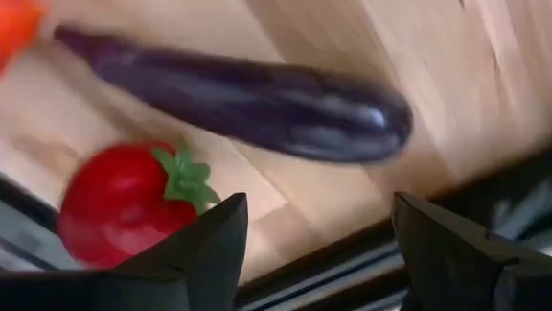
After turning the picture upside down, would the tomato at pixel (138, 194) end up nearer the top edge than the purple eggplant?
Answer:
yes
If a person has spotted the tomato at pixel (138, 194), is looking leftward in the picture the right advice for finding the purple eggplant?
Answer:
no
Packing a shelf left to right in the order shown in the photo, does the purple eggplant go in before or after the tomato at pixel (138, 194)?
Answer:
after
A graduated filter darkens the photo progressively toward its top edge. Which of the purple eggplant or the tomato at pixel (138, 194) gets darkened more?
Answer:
the purple eggplant
